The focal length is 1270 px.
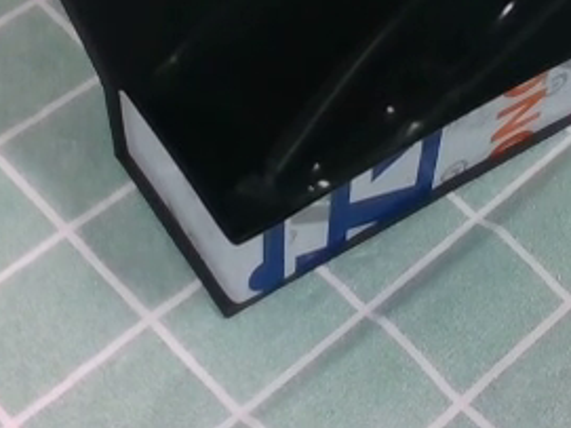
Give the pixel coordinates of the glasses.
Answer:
(388, 72)

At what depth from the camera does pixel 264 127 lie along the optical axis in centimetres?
34.8

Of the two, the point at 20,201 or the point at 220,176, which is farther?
the point at 20,201

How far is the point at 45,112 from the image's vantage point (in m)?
0.40

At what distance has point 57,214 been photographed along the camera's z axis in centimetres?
38.3

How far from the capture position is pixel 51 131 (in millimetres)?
399

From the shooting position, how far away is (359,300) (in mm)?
369

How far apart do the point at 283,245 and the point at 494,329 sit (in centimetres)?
6.7

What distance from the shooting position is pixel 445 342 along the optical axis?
0.36 meters

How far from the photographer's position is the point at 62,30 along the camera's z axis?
42.1cm

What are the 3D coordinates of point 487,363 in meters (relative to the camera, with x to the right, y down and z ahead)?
(0.057, 0.042, 0.359)

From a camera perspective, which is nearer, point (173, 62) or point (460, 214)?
point (173, 62)

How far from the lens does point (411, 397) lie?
0.35 m

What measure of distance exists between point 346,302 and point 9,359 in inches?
3.75

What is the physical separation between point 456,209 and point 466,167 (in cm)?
1.3

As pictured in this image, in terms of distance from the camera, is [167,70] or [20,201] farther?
[20,201]

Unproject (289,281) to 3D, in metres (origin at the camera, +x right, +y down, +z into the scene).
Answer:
(0.001, 0.020, 0.370)

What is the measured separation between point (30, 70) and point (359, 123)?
12.1 cm
